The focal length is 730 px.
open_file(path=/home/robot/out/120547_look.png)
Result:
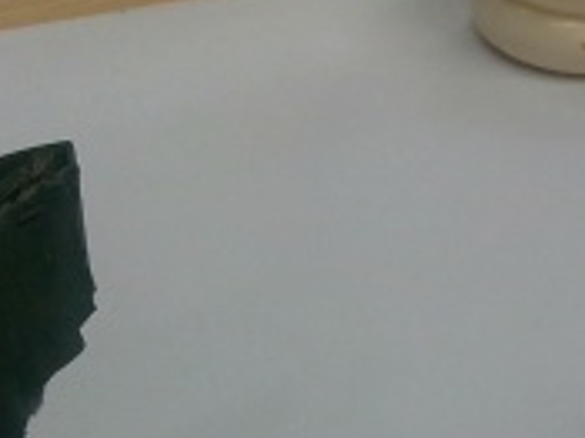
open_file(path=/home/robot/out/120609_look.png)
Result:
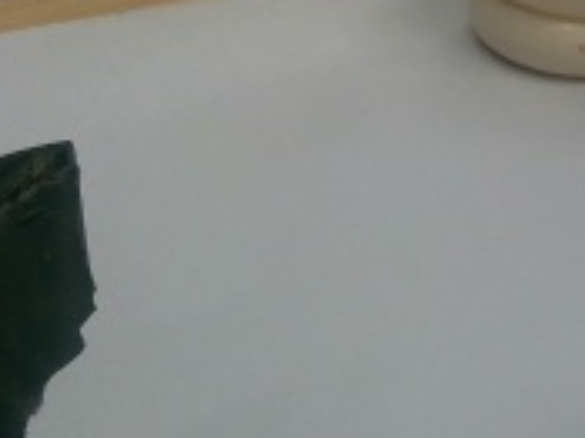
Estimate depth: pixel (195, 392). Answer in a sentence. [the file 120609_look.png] It's 22.2 centimeters away.
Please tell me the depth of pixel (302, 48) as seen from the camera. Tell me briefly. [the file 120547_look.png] Approximately 37.6 centimeters.
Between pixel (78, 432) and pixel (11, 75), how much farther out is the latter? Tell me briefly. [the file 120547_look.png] Roughly 14.8 centimeters.
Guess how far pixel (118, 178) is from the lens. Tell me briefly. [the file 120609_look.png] Looks like 29.9 centimeters.
